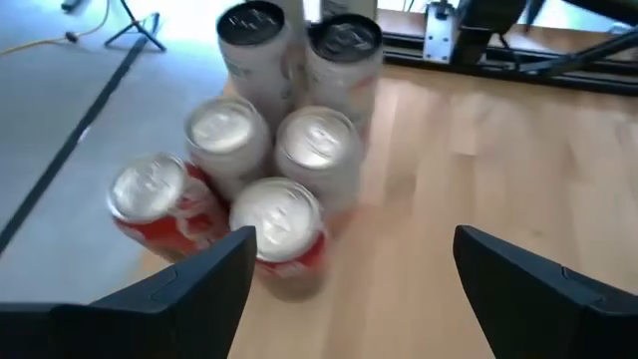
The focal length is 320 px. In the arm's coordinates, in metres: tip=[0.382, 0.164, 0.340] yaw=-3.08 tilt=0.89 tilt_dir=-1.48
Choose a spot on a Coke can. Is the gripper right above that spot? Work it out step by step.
Coke can: at (166, 212)
Spot straight below the gripper: (342, 339)
Gap right in the image ≈ -0.113 m
Gap up in the image ≈ 0.050 m
Image right, in the arm's axes = (cos(yaw), sin(yaw)) = (cos(-3.08), sin(-3.08)) = (-0.998, -0.062)
Image up, in the arm's axes = (-sin(yaw), cos(yaw)) = (0.062, -0.998)
Move = gap right × image right + gap up × image up = -0.113 × (-0.998, -0.062) + 0.050 × (0.062, -0.998) = (0.116, -0.043) m
Goal = tip + move = (0.382, 0.164) + (0.116, -0.043) = (0.498, 0.121) m
Length of the move = √(0.116² + (-0.043)²) = 0.124 m
Lined up (within 0.02 m)? 0.124 ≥ 0.02, so no
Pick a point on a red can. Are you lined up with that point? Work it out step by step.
Red can: at (275, 205)
Spot straight below the gripper: (342, 339)
Gap right in the image ≈ -0.043 m
Gap up in the image ≈ 0.053 m
Image right, in the arm's axes = (cos(yaw), sin(yaw)) = (cos(-3.08), sin(-3.08)) = (-0.998, -0.062)
Image up, in the arm's axes = (-sin(yaw), cos(yaw)) = (0.062, -0.998)
Move = gap right × image right + gap up × image up = -0.043 × (-0.998, -0.062) + 0.053 × (0.062, -0.998) = (0.046, -0.050) m
Goal = tip + move = (0.382, 0.164) + (0.046, -0.050) = (0.428, 0.114) m
Length of the move = √(0.046² + (-0.050)²) = 0.068 m
Lined up (within 0.02 m)? 0.068 ≥ 0.02, so no
